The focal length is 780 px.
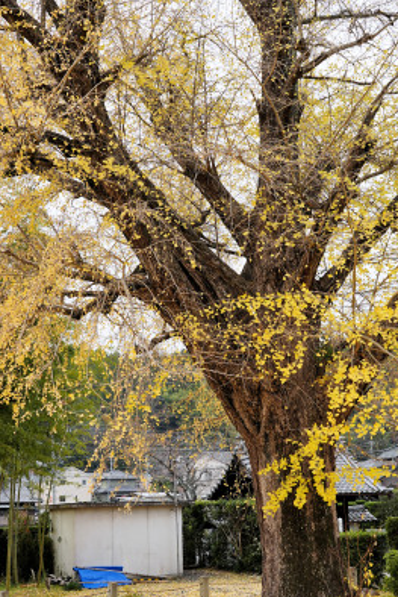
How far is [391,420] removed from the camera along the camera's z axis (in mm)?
7713

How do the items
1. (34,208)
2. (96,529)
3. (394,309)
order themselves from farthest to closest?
(96,529) → (34,208) → (394,309)

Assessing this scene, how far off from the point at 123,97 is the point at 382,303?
3.95 m

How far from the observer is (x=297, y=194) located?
8.42 meters

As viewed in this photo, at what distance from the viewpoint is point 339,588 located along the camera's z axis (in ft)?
29.9

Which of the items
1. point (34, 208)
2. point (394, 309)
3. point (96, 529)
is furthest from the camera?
point (96, 529)

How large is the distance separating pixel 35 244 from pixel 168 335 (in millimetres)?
2072

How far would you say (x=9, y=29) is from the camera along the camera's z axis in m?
8.47

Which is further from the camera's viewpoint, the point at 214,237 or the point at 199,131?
the point at 214,237

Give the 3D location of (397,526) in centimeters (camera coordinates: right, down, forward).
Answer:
(400, 460, 1578)

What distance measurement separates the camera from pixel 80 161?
8.47 metres

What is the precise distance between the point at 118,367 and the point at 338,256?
9.35ft

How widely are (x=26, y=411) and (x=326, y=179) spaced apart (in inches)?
346

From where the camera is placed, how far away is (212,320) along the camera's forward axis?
9259 mm

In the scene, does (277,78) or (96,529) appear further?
(96,529)

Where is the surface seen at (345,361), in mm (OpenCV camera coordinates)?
(1572, 672, 8359)

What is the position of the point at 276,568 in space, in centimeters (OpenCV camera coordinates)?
(91, 316, 919)

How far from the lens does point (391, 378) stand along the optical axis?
327 inches

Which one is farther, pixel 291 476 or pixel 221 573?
pixel 221 573

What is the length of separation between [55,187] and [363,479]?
466 centimetres

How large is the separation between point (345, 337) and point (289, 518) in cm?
245

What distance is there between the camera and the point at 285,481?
889cm

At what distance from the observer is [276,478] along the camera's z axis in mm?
9223
